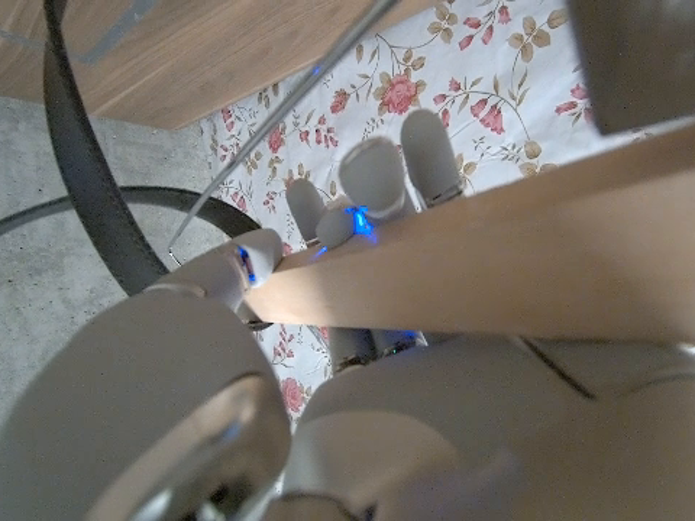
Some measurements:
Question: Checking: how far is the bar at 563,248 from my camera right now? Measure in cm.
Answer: 5

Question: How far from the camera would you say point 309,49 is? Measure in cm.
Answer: 56

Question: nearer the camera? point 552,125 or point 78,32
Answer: point 552,125

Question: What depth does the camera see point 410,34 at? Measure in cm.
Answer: 50

